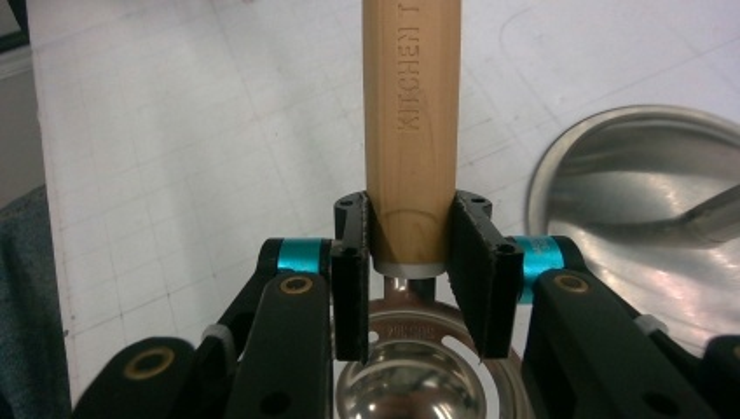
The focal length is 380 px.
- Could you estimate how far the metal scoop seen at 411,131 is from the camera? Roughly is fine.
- 9 centimetres
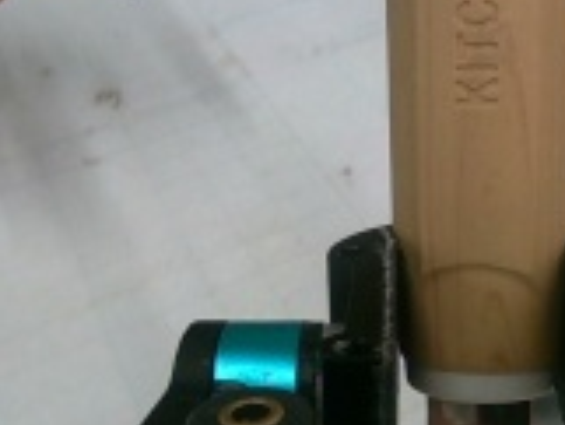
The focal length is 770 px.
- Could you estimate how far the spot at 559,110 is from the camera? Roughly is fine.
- 9 centimetres
